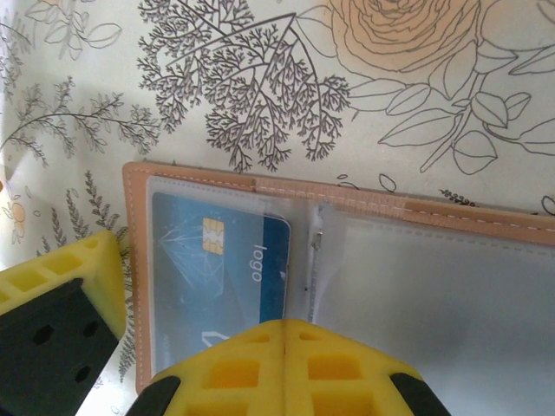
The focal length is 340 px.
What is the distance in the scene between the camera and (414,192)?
85 millimetres

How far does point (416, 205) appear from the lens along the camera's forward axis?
0.085m

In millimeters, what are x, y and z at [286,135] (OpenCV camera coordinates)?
(2, -21, 99)

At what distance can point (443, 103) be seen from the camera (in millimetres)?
79

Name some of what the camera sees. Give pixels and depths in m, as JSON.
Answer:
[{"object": "credit card", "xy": [217, 269], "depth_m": 0.118}, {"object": "card holder", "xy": [134, 260], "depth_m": 0.141}, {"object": "tablecloth", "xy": [260, 87], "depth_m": 0.101}]

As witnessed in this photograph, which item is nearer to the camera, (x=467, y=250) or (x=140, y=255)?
(x=467, y=250)

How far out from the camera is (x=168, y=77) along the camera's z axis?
0.117m

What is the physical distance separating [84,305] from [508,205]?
12.5 centimetres

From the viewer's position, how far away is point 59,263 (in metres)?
0.119

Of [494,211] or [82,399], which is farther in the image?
[82,399]

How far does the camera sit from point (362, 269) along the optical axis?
0.094m

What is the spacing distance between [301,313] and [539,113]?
0.080 meters

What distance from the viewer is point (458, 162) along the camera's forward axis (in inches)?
3.12

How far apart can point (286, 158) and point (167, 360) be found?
0.339ft

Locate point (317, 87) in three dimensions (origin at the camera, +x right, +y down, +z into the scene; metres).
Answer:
(0.010, -0.033, 0.092)

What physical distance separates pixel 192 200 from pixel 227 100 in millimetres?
36

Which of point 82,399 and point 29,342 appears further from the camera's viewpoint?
point 82,399

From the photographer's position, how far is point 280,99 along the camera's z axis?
3.87 inches
